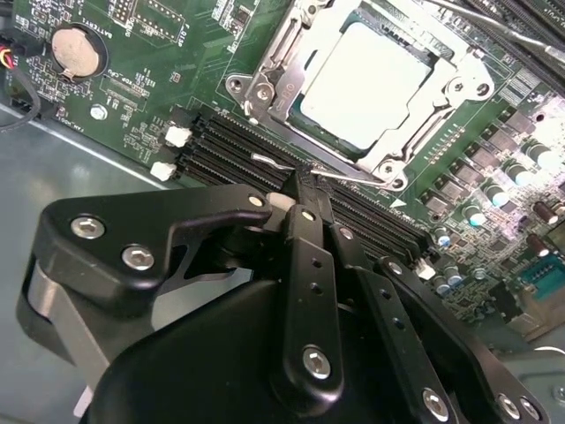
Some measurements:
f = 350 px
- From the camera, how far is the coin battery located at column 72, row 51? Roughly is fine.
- Around 15 cm
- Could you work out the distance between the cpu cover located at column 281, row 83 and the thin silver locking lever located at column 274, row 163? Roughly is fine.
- Around 4 cm
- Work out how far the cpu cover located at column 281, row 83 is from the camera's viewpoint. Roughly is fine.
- Around 15 cm
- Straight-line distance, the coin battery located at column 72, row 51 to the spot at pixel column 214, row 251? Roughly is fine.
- Around 11 cm
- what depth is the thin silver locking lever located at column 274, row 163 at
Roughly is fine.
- Around 18 cm
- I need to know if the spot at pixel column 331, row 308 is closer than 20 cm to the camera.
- Yes
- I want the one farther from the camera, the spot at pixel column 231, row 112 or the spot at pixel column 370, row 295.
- The spot at pixel column 231, row 112
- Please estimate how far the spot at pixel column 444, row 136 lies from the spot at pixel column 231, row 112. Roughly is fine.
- Around 10 cm
